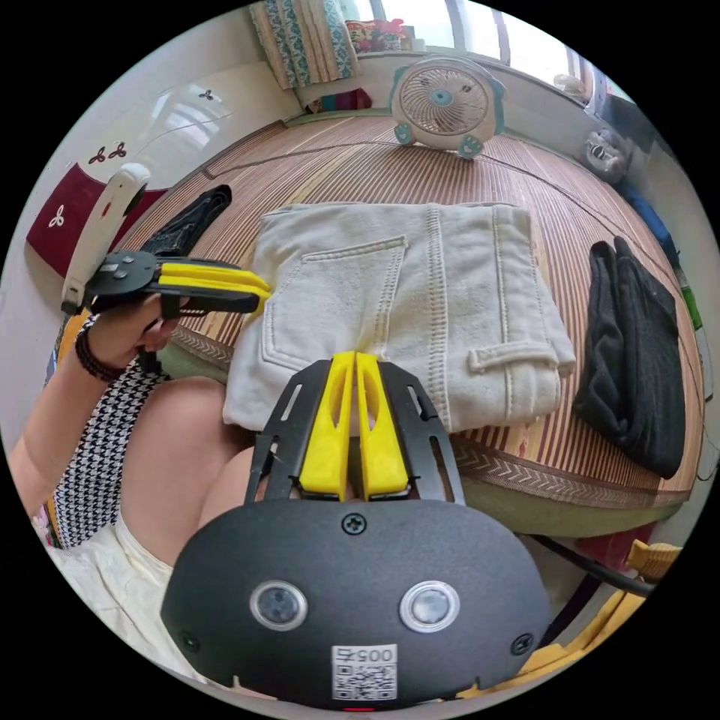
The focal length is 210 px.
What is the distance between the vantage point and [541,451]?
0.579ft

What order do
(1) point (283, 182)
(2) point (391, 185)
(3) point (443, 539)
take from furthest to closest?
(1) point (283, 182), (2) point (391, 185), (3) point (443, 539)

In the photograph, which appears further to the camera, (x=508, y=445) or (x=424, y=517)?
(x=508, y=445)

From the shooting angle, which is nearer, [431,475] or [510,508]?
[431,475]

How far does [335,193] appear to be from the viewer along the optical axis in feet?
1.168

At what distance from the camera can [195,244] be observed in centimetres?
42.0

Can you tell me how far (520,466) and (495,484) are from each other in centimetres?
3.6

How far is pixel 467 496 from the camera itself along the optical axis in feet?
0.643

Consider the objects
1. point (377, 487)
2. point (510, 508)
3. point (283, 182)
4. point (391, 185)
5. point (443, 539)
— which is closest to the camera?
point (443, 539)

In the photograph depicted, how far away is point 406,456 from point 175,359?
0.465 meters

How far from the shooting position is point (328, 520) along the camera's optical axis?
0.046 m

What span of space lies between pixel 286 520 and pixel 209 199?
73.1cm

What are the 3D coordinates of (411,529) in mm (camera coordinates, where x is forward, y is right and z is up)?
(43, 13, -42)

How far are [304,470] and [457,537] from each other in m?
0.051

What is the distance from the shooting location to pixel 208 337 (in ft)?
1.003

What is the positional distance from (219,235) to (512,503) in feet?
2.450

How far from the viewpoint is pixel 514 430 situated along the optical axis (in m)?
0.192

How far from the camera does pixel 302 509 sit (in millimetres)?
48

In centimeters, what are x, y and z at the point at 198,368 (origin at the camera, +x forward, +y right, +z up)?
(29.8, -27.9, -0.7)

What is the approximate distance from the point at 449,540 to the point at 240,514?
5.7cm

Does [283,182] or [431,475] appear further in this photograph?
[283,182]

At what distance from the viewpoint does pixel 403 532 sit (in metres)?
0.043

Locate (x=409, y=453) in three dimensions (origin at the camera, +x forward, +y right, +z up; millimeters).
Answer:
(69, 17, -31)
